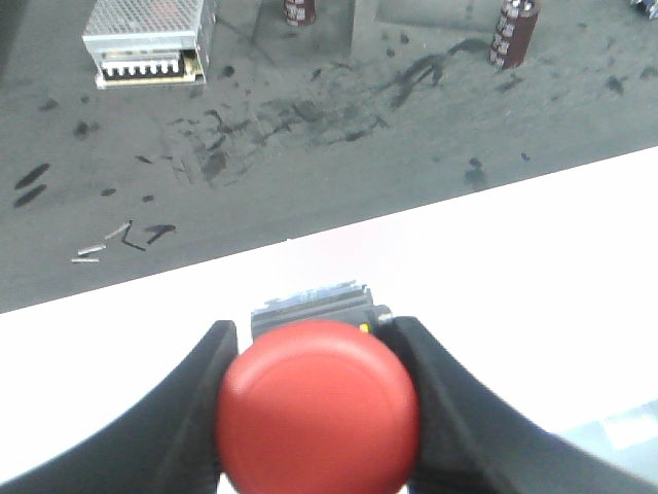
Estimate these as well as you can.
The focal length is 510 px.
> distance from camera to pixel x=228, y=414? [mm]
89
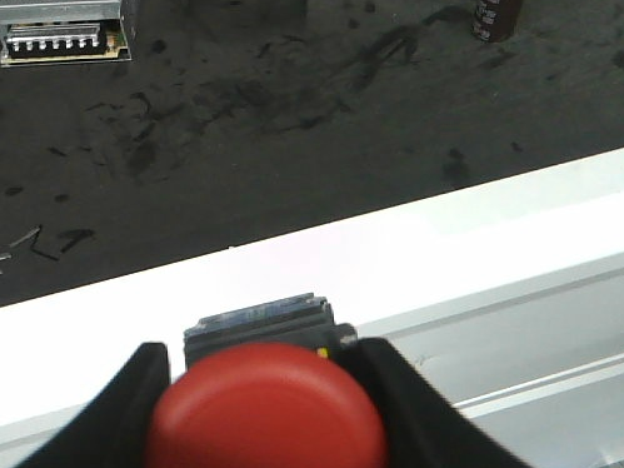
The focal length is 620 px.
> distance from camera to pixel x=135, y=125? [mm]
406
